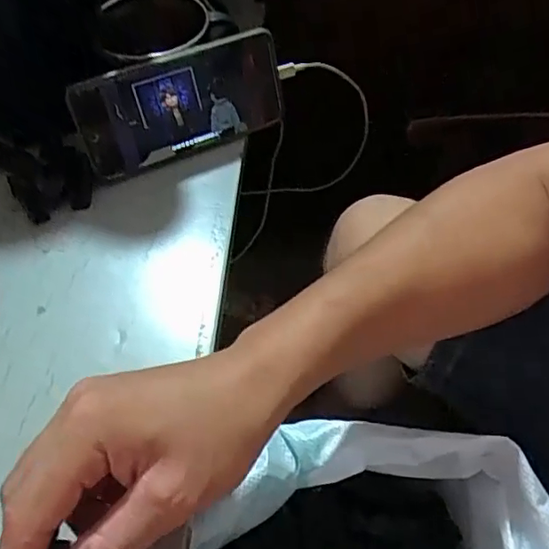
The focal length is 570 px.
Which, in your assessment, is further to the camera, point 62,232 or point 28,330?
point 62,232

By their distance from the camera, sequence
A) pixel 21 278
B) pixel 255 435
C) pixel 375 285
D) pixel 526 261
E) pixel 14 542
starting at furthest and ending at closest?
pixel 21 278
pixel 526 261
pixel 375 285
pixel 255 435
pixel 14 542

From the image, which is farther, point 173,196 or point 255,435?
point 173,196

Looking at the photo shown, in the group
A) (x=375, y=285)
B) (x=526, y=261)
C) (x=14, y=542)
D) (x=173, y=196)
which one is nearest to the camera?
(x=14, y=542)

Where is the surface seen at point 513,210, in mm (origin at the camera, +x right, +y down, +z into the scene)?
(143, -38, 337)

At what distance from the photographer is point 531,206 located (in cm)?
33.7

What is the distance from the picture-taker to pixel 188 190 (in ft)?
1.42

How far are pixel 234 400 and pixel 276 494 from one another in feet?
0.54

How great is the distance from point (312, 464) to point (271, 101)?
28.3 cm

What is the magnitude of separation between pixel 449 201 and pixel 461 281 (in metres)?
0.05

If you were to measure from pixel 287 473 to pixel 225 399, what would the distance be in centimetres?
15.6

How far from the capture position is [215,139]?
17.85 inches

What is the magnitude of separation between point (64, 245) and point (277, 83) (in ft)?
0.69

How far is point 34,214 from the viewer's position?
0.42 meters

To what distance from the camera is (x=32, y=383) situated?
0.35m

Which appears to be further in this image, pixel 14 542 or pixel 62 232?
pixel 62 232

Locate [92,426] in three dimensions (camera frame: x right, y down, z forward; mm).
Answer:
(-74, 62, 230)

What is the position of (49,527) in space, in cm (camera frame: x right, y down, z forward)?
(-8.9, 10.0, 22.4)

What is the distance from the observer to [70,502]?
22.7cm

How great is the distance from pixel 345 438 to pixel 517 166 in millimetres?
211

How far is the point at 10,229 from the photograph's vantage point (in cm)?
41.1

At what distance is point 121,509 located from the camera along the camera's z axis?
234 mm

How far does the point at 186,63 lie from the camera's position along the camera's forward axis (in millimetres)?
416
